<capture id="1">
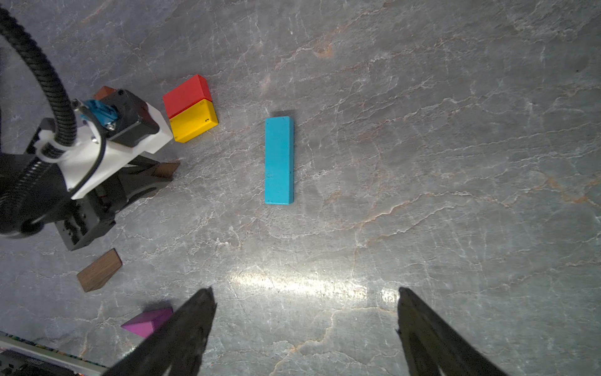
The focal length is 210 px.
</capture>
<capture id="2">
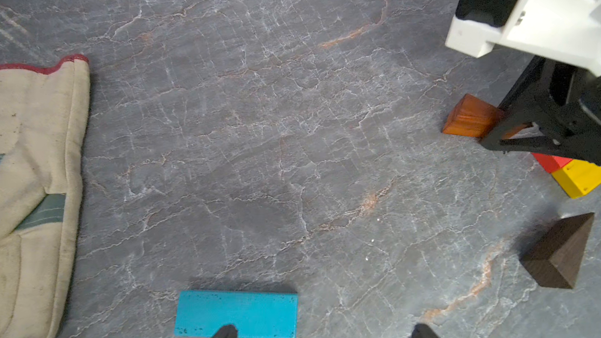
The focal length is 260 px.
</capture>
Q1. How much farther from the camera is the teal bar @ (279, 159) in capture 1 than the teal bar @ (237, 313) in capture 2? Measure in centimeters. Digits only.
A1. 3.6

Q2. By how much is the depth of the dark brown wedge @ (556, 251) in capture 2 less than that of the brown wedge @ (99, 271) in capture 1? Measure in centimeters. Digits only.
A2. 10.7

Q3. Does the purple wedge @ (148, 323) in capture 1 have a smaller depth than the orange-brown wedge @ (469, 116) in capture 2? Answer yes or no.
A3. No.

